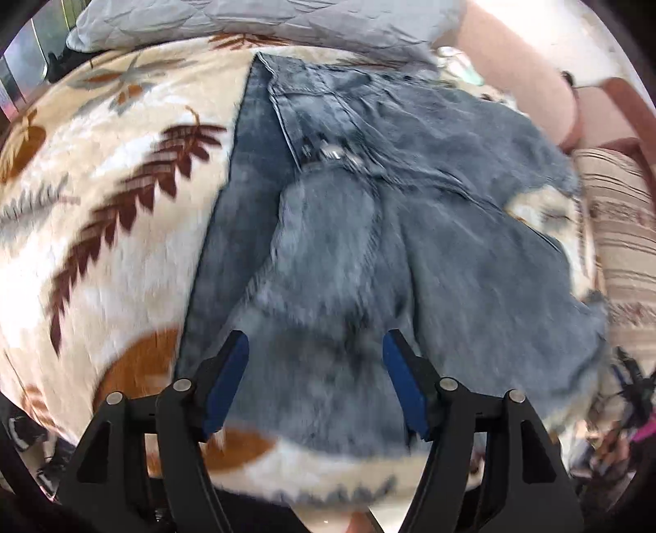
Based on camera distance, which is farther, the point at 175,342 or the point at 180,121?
the point at 180,121

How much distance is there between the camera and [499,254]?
179 millimetres

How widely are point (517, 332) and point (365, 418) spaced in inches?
6.27

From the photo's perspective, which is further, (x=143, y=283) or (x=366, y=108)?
(x=366, y=108)

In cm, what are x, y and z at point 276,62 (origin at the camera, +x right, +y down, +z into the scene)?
(-4.2, -22.3, 20.4)

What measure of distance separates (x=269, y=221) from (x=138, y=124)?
17.2 centimetres

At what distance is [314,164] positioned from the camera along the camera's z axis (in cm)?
16.0

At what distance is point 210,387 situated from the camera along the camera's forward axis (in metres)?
0.071

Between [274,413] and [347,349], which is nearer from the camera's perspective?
[274,413]

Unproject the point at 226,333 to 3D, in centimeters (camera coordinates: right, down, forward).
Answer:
(-4.8, 3.5, 12.7)

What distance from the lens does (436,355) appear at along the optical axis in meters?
0.140

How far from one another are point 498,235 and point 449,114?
0.147 m

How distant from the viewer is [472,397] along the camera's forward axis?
0.062 m

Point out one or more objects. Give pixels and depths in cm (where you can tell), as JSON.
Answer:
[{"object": "blanket", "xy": [103, 229], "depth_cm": 13.3}, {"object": "pillow", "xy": [254, 20]}, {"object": "faded blue denim pants", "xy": [348, 246], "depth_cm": 14.8}]

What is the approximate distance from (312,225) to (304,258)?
2.1cm

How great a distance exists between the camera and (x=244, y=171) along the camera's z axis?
16.3 centimetres

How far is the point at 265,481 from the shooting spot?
0.400 ft

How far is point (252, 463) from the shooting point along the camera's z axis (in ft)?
0.399
